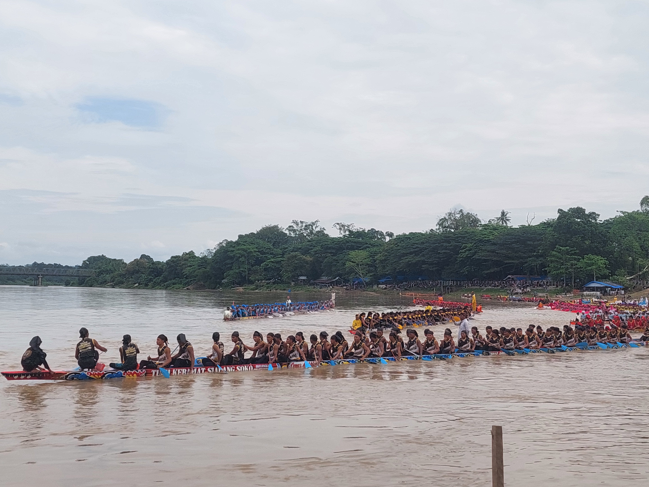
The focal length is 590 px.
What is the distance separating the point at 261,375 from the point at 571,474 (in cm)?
926

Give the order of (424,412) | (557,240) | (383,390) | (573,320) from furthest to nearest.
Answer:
(557,240), (573,320), (383,390), (424,412)

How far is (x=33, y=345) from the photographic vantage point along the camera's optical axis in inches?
531

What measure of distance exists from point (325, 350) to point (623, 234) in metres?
69.8

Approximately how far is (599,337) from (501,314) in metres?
22.1

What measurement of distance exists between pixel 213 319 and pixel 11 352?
19.6m

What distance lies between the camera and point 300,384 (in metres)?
14.5

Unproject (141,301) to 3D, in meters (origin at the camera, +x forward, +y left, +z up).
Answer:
(67.19, 20.96, -6.65)

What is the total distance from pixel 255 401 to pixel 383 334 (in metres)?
17.3

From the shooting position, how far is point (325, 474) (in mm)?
7840

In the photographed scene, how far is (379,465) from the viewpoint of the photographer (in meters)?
8.22

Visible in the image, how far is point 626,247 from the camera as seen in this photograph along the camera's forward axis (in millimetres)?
72688

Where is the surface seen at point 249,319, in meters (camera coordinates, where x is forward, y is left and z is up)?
(40.75, 5.18, -5.29)

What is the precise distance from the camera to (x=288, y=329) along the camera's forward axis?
33.6 metres

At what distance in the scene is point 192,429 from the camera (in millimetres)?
10156

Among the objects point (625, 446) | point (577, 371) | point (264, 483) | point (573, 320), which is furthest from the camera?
point (573, 320)

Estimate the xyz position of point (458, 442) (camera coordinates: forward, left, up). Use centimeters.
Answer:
(939, -215, -317)

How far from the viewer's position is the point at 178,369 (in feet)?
49.3

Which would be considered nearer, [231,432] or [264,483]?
[264,483]

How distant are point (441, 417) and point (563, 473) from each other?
334 cm

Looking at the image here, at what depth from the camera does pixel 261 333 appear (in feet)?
99.1

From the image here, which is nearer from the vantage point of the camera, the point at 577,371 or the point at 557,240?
the point at 577,371

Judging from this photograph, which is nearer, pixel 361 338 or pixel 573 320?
pixel 361 338
